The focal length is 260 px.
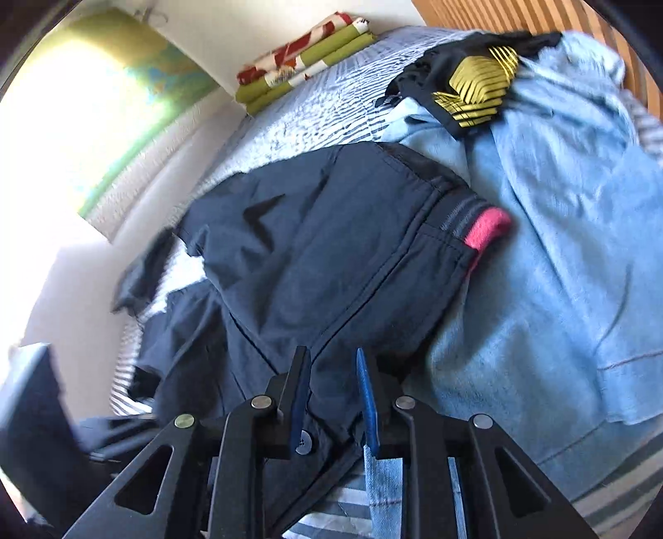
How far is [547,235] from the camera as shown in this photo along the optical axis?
0.340ft

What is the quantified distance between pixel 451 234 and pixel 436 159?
10.3cm

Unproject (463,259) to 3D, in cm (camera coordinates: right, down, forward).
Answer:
(6.7, -1.1, 12.0)

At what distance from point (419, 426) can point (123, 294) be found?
814 millimetres

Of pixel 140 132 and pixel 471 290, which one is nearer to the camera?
pixel 471 290

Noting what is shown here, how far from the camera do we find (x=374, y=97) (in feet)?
1.251

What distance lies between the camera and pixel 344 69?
2.388 ft

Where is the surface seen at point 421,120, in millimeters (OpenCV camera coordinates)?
(89, -163, 211)

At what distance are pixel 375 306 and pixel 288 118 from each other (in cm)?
76.1

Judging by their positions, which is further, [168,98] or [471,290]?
[168,98]

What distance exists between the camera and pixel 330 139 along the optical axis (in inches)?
14.77

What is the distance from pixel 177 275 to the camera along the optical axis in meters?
0.525

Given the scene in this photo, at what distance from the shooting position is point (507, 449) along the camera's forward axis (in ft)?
0.162

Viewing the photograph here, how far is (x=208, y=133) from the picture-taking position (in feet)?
4.222

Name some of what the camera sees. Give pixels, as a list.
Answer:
- small button [304, 441]
- light blue garment [559, 248]
- white wall [83, 290]

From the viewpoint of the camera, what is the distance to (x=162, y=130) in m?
0.966

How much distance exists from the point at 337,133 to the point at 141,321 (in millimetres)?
679

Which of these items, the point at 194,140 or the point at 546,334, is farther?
the point at 194,140
